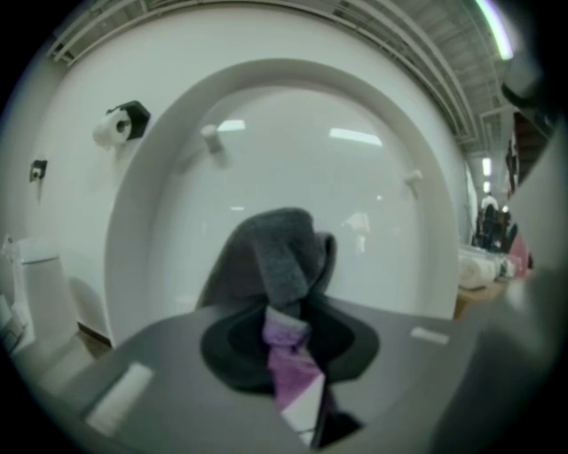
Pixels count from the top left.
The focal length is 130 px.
[request] What's the distance from my viewpoint to the point at (x=306, y=253)?
a. 38.2 cm
b. 20.1 cm
c. 10.6 cm
d. 72.6 cm
[reply] c. 10.6 cm
[request] What's the distance from my viewpoint to the point at (x=346, y=304)?
a. 7.3 cm
b. 11.2 cm
[reply] a. 7.3 cm
[request] What's the distance from my viewpoint to the point at (x=247, y=291)?
a. 10.2 cm
b. 4.7 cm
[reply] a. 10.2 cm
[request] What's the distance from my viewpoint to the point at (x=242, y=323)?
a. 4.0 cm
b. 6.2 cm
[reply] b. 6.2 cm
[request] What's the distance from my viewpoint to the point at (x=254, y=309)?
a. 1.4 cm
b. 2.4 cm
c. 7.4 cm
d. 4.2 cm
[reply] c. 7.4 cm
[request] What's the distance from my viewpoint to the point at (x=159, y=241)?
a. 5.8 cm
b. 3.4 cm
c. 9.8 cm
d. 16.5 cm
[reply] c. 9.8 cm
